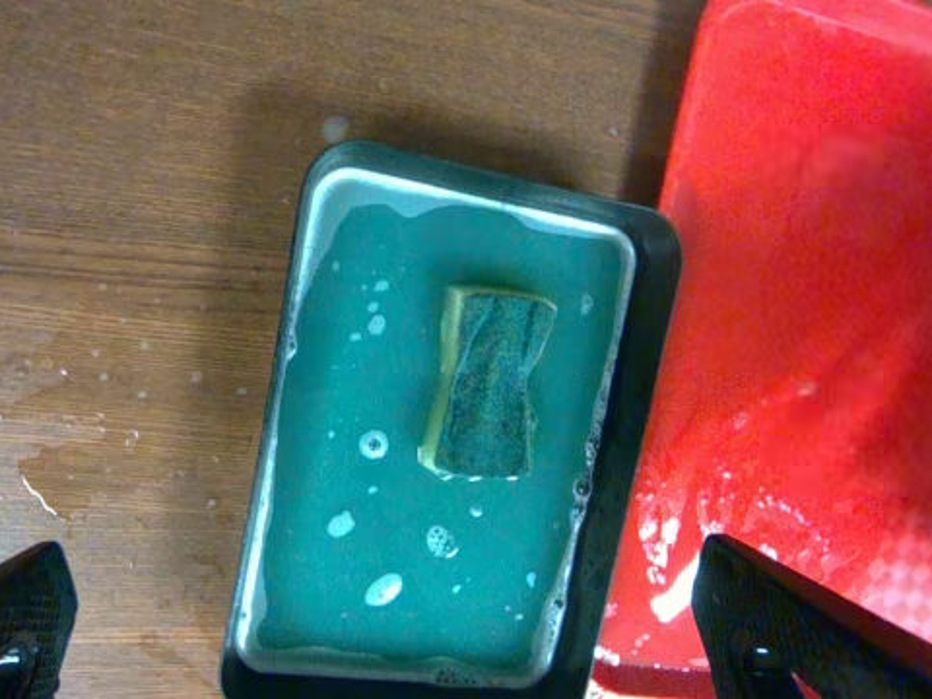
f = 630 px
Does the width of the yellow-green sponge seen at x=494, y=381 exceed 0.1 metres? Write 1 for yes and 0 for no. 0
Guess the length of the yellow-green sponge seen at x=494, y=381. approximately 0.094 metres
What distance separates the yellow-green sponge seen at x=494, y=381 from the camera? approximately 0.316 metres
Depth of the dark teal basin seen at x=641, y=385 from the viewer? approximately 0.330 metres
